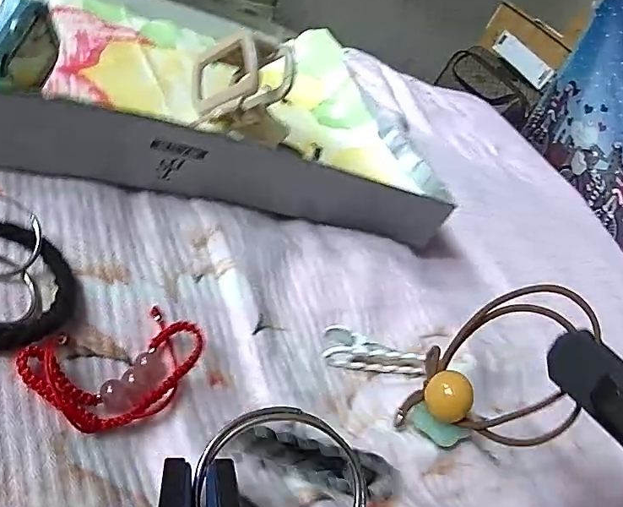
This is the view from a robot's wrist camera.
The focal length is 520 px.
Looking at the silver clasp at pixel 361,354 and the grey box at pixel 53,149, the one further back is the silver clasp.
From the viewpoint of this photo, the surface at 279,313 is 8 in away.
Subtracting the depth of the surface at 170,486 from that of the surface at 16,57 gives 3 in.
